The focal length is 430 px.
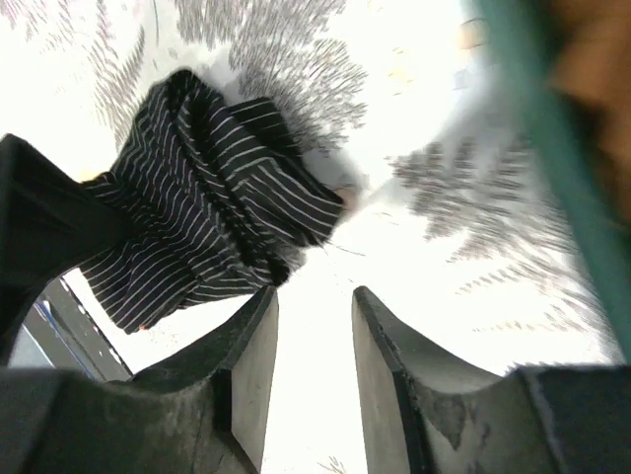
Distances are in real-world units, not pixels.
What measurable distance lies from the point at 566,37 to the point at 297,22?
0.097 metres

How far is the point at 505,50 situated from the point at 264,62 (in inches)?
3.82

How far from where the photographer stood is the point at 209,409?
2.37 inches

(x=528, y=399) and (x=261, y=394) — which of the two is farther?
(x=261, y=394)

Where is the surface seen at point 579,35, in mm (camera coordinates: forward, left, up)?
(125, -78, 60)

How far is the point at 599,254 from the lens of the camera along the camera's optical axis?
5.58 inches

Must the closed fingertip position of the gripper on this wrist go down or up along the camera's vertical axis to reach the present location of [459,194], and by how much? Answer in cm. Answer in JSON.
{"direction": "up", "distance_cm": 3.6}

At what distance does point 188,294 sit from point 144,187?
6.3 centimetres

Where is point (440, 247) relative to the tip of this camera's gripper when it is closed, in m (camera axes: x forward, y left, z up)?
(0.026, -0.052, 0.016)

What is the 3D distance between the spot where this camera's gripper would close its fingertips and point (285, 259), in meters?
0.073

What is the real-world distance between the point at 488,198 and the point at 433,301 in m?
0.052

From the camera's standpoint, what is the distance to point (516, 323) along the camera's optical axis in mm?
170

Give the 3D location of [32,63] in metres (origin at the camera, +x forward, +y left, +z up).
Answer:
(0.269, 0.180, 0.110)

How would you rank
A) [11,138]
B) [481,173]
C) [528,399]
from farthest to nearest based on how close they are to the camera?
1. [11,138]
2. [481,173]
3. [528,399]

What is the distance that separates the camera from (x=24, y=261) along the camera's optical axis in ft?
0.566

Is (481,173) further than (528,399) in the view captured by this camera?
Yes

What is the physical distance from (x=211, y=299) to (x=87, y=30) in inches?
6.40

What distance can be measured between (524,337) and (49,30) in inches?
11.78

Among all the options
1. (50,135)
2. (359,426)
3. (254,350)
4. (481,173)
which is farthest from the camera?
(50,135)

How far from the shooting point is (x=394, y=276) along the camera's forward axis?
19.1cm

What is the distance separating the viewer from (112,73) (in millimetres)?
234

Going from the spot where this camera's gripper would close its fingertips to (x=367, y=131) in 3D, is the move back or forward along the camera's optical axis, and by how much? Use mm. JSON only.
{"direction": "forward", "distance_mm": 23}

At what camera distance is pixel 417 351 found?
0.087m

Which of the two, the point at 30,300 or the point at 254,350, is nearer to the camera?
the point at 254,350

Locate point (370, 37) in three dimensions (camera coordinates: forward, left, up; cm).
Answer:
(15.8, -2.0, 7.4)

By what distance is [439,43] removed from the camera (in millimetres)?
147

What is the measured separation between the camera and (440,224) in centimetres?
17.1
